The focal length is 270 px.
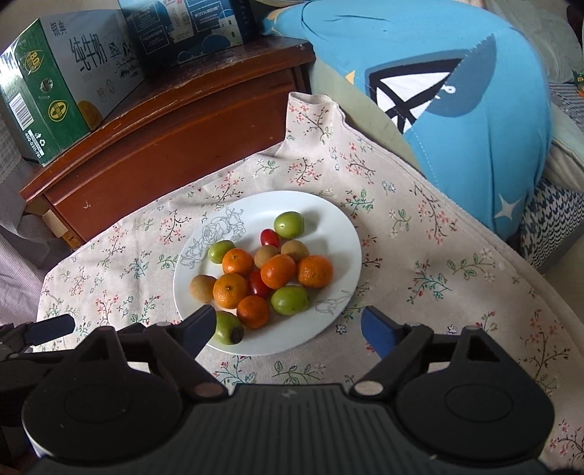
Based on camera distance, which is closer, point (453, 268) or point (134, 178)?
point (453, 268)

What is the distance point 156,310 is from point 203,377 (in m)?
0.27

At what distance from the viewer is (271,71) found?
30.3 cm

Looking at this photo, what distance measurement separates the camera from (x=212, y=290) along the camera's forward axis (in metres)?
0.26

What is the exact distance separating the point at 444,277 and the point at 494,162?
0.398ft

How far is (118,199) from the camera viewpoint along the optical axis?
1.214 ft

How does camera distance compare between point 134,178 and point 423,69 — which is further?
point 134,178

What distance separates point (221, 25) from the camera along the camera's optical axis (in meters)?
0.38

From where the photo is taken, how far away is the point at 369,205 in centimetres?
30.6

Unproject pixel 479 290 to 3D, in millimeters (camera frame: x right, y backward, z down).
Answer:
(161, -187, 37)

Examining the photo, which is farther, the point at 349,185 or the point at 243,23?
the point at 243,23

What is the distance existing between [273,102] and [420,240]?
274mm

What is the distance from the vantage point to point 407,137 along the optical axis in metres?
0.19

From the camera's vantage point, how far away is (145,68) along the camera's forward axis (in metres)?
0.45

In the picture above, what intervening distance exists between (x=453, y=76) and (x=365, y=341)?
217mm

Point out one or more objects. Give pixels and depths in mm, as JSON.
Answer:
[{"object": "white plate", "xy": [329, 227], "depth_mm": 296}, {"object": "fruits", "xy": [266, 274], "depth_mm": 246}]

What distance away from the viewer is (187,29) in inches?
14.98

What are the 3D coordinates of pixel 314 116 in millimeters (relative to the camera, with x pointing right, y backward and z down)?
(33, -318, -165)
